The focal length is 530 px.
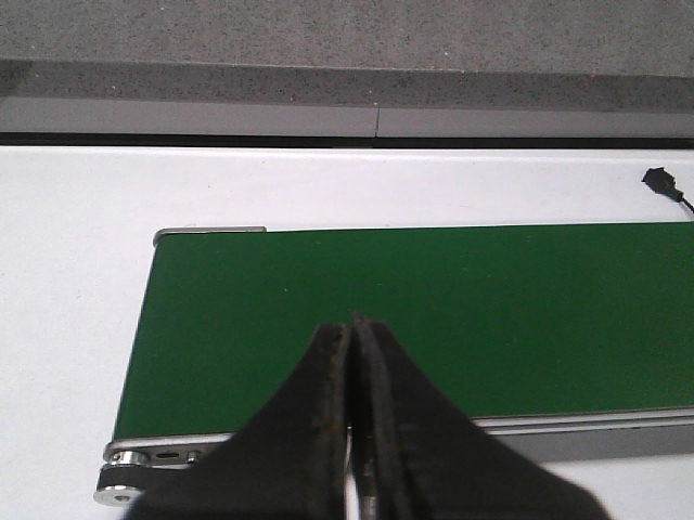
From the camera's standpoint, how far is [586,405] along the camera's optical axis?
30.9 centimetres

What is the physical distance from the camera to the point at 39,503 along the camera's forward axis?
32.3cm

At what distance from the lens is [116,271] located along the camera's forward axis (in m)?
0.445

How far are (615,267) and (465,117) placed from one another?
242 mm

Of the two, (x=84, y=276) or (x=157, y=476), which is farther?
(x=84, y=276)

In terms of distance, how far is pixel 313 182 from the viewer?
1.765ft

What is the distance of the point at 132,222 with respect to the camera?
485 mm

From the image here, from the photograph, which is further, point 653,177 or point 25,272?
point 653,177

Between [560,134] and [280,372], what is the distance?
0.434 meters

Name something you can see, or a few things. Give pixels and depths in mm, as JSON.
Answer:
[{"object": "green belt", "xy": [488, 315], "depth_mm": 350}]

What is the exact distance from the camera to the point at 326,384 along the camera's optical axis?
0.281ft

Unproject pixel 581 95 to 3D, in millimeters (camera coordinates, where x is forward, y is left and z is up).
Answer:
(536, -234, 140)

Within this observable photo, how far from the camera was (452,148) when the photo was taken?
58.7 cm

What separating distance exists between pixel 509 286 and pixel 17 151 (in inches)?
19.55

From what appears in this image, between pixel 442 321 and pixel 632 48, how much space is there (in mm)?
405

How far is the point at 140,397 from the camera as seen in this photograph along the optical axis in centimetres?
30.1

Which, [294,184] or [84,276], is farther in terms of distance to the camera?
[294,184]

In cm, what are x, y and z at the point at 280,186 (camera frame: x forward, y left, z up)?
(53.0, 6.8, 4.9)
